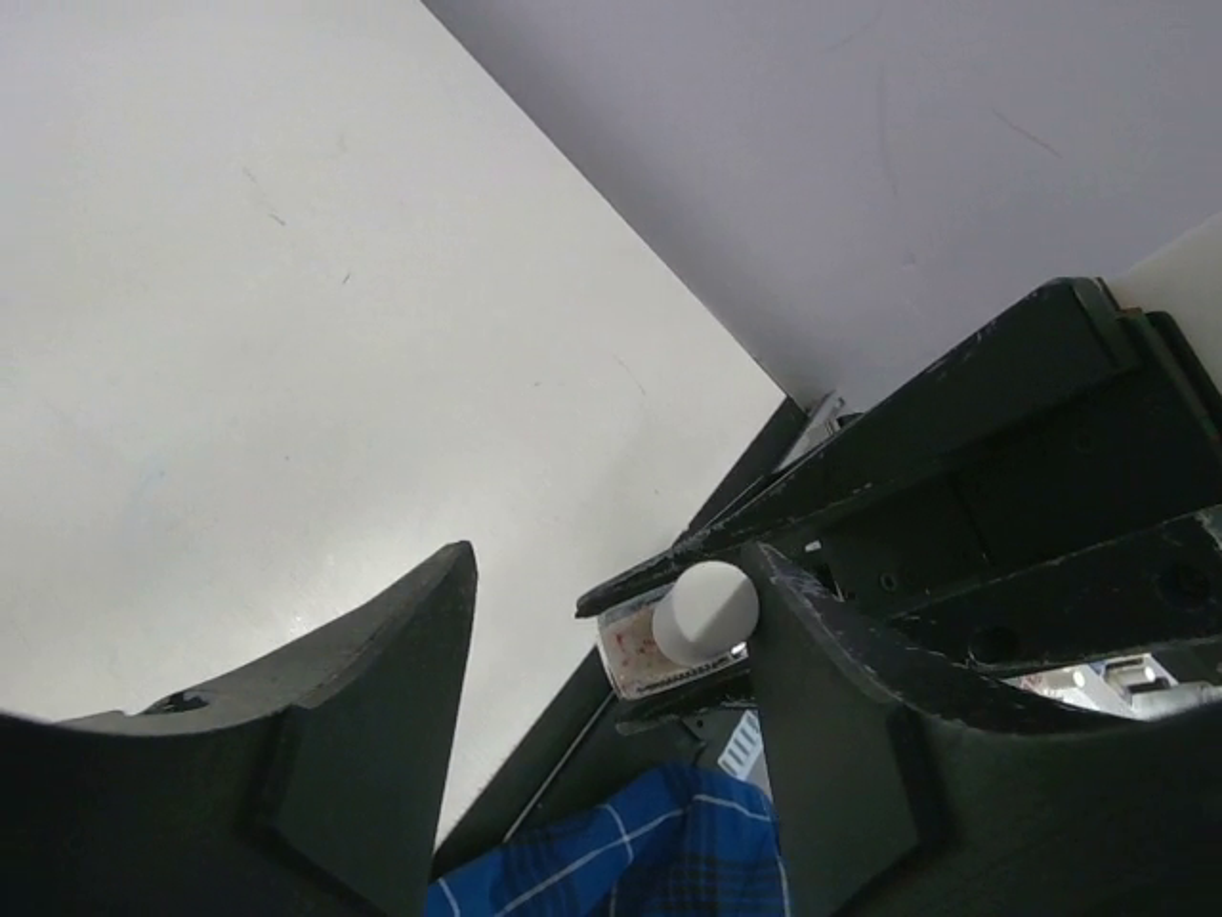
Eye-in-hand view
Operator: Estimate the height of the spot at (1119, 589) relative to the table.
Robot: 0.457 m
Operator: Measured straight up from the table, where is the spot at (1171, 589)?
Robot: 0.464 m
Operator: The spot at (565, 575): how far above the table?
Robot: 0.000 m
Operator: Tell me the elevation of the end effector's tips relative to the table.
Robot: 0.403 m
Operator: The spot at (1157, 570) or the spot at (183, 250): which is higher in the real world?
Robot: The spot at (1157, 570)
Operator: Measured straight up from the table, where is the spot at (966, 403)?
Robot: 0.446 m
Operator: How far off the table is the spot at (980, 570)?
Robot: 0.425 m
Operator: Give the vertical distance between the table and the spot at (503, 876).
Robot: 0.042 m
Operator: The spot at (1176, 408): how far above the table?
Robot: 0.472 m
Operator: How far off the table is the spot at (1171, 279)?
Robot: 0.476 m
